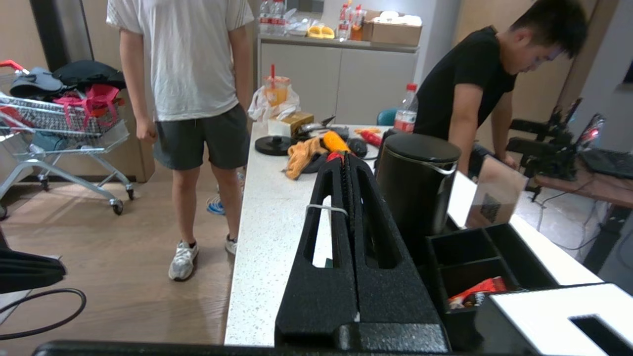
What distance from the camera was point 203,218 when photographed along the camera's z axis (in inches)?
82.03

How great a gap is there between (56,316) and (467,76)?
1.921 meters

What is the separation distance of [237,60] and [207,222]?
111.1 cm

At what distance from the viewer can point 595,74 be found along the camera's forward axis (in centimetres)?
242.8

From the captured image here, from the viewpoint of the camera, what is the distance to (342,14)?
212.6 cm

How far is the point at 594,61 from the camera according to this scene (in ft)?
7.778

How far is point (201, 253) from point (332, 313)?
1858 millimetres

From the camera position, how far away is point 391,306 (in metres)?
0.068

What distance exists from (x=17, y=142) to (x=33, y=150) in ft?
0.318

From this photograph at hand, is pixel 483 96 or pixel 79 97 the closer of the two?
pixel 483 96

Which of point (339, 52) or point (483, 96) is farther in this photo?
point (339, 52)

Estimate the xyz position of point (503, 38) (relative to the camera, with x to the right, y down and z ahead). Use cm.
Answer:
(66.9, -50.0, 114.4)

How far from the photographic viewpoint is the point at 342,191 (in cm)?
10.6

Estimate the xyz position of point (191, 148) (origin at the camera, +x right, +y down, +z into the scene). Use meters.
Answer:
(-0.551, -0.126, 1.377)

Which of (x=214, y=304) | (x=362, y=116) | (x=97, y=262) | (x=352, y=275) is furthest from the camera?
(x=362, y=116)

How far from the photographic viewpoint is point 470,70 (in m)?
1.154

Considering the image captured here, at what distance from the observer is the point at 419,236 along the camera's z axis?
1.631 feet

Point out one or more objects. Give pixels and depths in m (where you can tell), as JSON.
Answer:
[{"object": "kettle", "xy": [416, 193], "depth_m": 0.468}, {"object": "red packet", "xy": [477, 291]}, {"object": "black compartment box", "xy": [470, 252], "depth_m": 0.470}]
